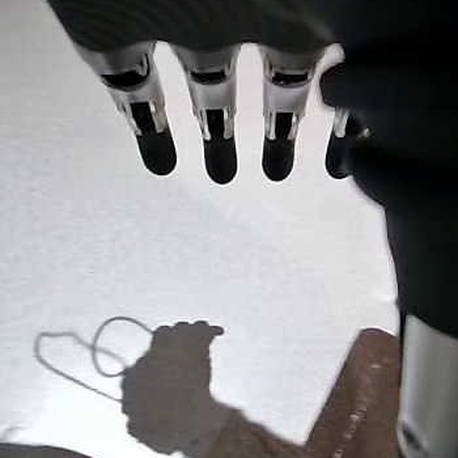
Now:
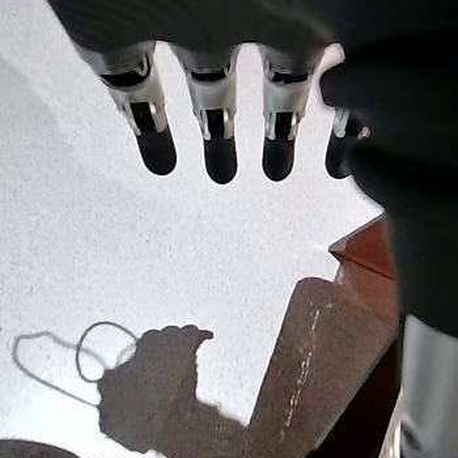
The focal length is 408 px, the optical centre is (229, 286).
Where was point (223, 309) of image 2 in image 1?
[280, 346]
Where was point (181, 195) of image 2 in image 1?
[256, 226]
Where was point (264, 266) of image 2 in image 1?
[328, 309]
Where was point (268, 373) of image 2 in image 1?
[316, 420]
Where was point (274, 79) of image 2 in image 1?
on the gripper
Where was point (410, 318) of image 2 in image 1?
on the gripper
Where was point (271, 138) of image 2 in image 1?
on the gripper
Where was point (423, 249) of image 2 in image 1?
on the gripper
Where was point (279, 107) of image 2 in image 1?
on the gripper
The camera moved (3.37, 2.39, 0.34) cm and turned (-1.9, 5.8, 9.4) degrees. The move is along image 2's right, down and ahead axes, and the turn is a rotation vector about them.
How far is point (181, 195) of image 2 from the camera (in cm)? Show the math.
Match in image 1: (256, 226)
Lens distortion: small
Without the rotation = (256, 226) rotated by (1.9, -5.8, -9.4) degrees = (204, 212)
Shift in x = 204 - 181 = 23 px
Pixels from centre = 204 - 229 = -25 px
Depth = (focal length * move right - pixels from centre * move ahead) / shift = (408 * 3.37 - (-25) * 0.34) / 23 = (1374.96 - (-8.5)) / 23 = 1383.46 / 23 = 60.2 cm
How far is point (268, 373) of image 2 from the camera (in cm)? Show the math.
Match in image 1: (316, 420)
Lens distortion: small
Without the rotation = (316, 420) rotated by (1.9, -5.8, -9.4) degrees = (292, 391)
Shift in x = 292 - 268 = 24 px
Pixels from centre = 292 - 229 = 63 px
Depth = (focal length * move right - pixels from centre * move ahead) / shift = (408 * 3.37 - 63 * 0.34) / 24 = (1374.96 - 21.42) / 24 = 1353.54 / 24 = 56.4 cm
